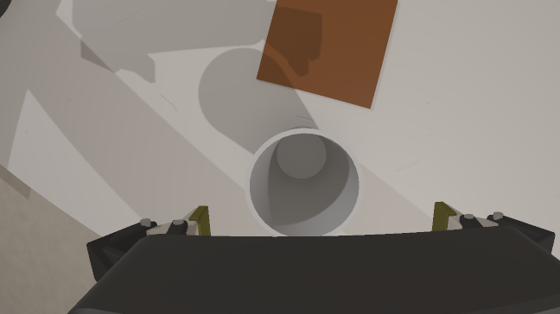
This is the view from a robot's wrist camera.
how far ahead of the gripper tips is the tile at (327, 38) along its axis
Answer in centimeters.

15.3 centimeters.

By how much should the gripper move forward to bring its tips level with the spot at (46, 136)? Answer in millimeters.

151 millimeters.

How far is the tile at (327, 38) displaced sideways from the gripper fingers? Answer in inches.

Right by 0.5 inches.

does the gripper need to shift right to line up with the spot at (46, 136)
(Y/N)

N.

